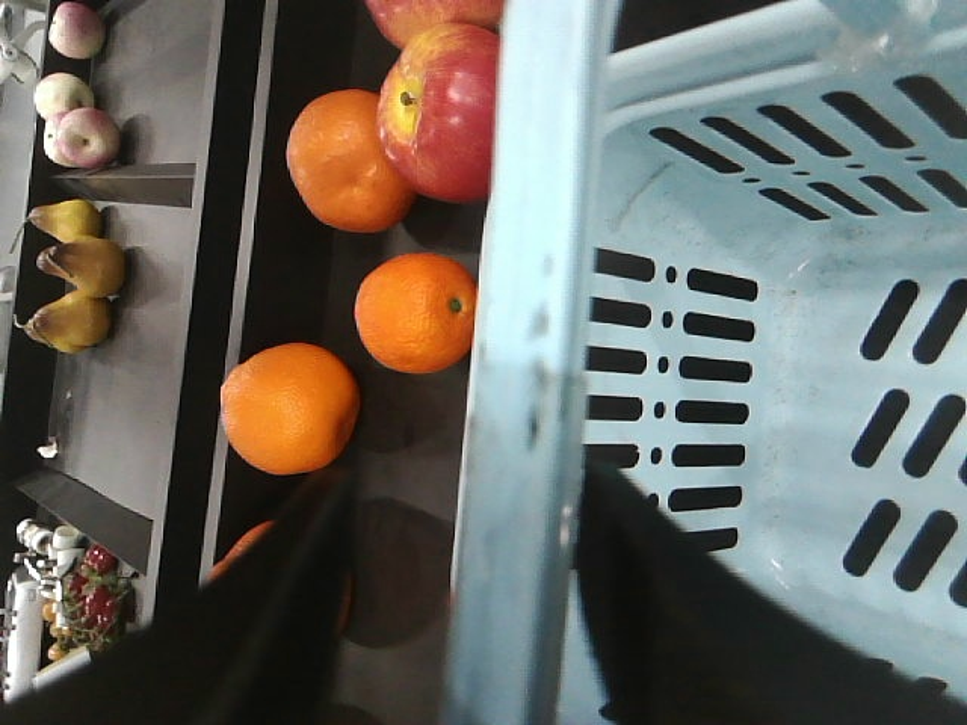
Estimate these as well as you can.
Operator: Relative to my gripper, is the orange at (348, 182) on the left or the right?
Options: right | left
Robot: left
Operator: Is the basket at (722, 271) left or right of the robot hand?
Options: left | right
Robot: right
Operator: What's the forward offset of the orange at (348, 182) from the fingertips along the tool axis?
Options: 69.4 centimetres | 36.9 centimetres
Robot: 36.9 centimetres
